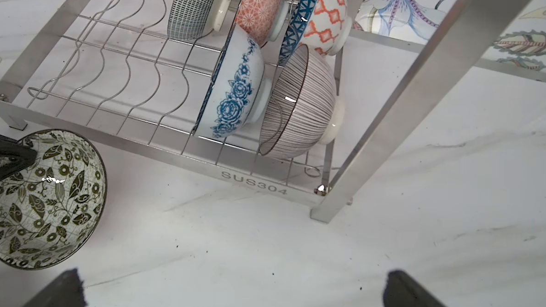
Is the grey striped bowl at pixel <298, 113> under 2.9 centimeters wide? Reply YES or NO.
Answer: NO
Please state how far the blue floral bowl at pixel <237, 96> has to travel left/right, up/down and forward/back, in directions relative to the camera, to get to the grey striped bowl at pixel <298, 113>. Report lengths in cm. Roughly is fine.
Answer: Right by 5 centimeters, down by 1 centimeter and back by 2 centimeters
